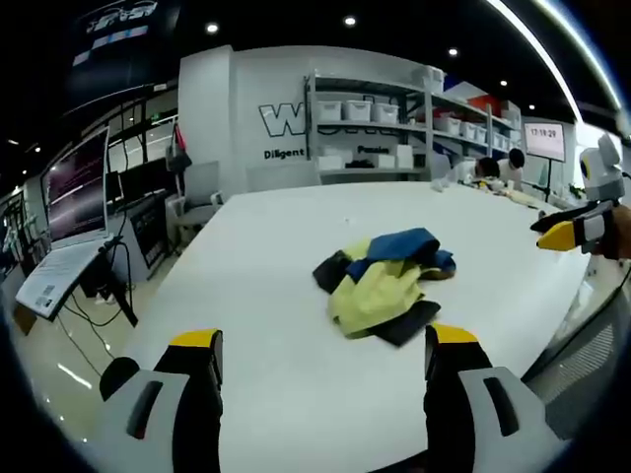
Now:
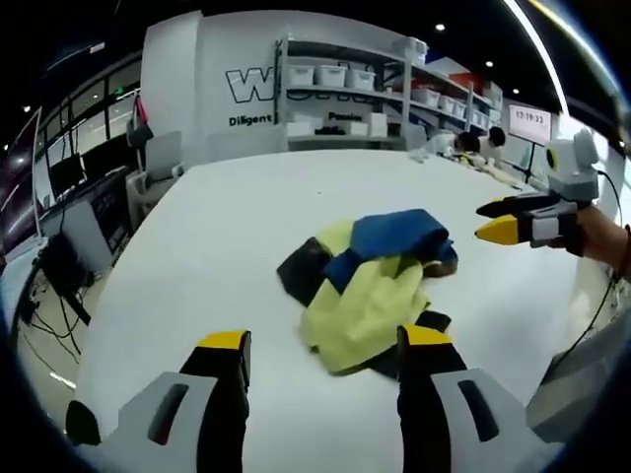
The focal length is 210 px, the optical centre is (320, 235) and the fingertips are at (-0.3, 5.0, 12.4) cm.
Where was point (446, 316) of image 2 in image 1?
[436, 304]
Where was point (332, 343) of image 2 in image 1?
[348, 314]
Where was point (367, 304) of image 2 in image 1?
[374, 290]
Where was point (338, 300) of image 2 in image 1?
[354, 287]
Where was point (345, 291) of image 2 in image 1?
[359, 281]
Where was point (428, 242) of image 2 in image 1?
[422, 250]
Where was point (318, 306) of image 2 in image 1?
[339, 292]
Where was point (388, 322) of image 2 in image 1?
[388, 302]
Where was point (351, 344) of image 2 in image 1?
[361, 314]
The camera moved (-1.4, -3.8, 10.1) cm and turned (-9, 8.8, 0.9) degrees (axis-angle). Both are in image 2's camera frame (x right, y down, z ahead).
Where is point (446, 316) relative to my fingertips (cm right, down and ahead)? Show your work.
Match in image 1: (436, 304)
Lens distortion: large, but it has little effect on this depth
Without the rotation = (436, 304) rotated by (9, -8.8, -0.9) degrees = (394, 264)
Shift in x = 394 - 446 = -52 px
Pixels from centre = 394 - 320 = 74 px
Depth = (focal length * move right - pixels from centre * move ahead) / shift = (210 * (-1.4) - 74 * 10.1) / (-52) = (-294 - 747.4) / (-52) = -1041.4 / (-52) = 20.0 cm
Right of the camera ≈ 14.8 cm
Down from the camera ≈ 9.5 cm
Offset = (right, down, depth) - fingertips = (14.8, 9.5, 20.0) - (-0.3, 5.0, 12.4) = (15.1, 4.5, 7.6) cm
Is that point where the fingertips would close? no
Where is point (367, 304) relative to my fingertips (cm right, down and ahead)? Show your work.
Match in image 1: (374, 290)
Lens distortion: small
Without the rotation = (374, 290) rotated by (9, -8.8, -0.9) degrees = (340, 254)
Shift in y = 254 - 304 = -50 px
Pixels from centre = 254 - 235 = 19 px
Depth = (focal length * move down - pixels from centre * move ahead) / shift = (210 * (-3.8) - 19 * 10.1) / (-50) = (-798 - 191.9) / (-50) = -989.9 / (-50) = 19.8 cm
Right of the camera ≈ 4.7 cm
Down from the camera ≈ 6.9 cm
Offset = (right, down, depth) - fingertips = (4.7, 6.9, 19.8) - (-0.3, 5.0, 12.4) = (5.0, 1.9, 7.4) cm
Is that point where the fingertips would close? no
